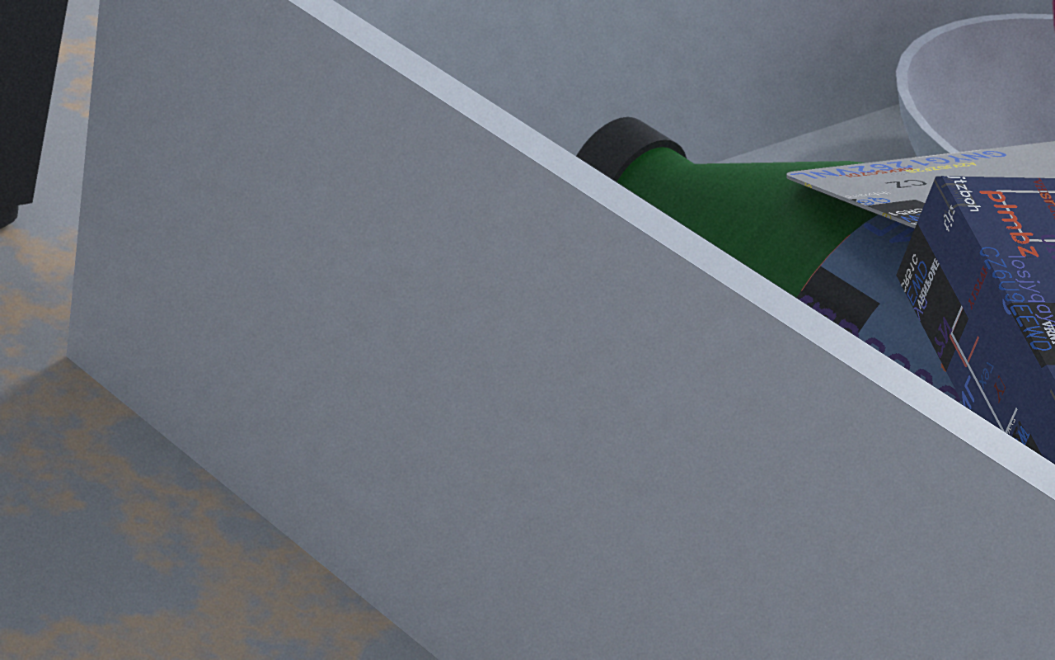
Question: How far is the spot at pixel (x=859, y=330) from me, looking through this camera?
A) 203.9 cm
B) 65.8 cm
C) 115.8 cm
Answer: B

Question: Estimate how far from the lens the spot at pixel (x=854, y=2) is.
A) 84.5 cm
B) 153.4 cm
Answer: A

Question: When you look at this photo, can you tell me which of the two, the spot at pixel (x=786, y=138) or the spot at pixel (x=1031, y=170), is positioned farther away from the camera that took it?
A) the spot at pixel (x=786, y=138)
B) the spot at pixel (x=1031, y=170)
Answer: A

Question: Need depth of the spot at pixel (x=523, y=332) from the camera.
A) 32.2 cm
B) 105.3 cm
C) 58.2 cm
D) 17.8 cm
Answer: C

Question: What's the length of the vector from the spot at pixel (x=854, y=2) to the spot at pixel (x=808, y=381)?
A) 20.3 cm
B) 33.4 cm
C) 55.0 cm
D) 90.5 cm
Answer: B

